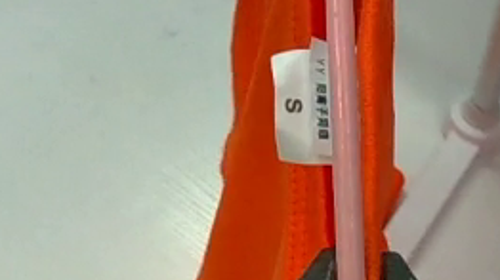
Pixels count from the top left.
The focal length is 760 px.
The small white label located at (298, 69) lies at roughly 13.7cm from the camera.
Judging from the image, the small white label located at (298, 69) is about 2.1cm long.
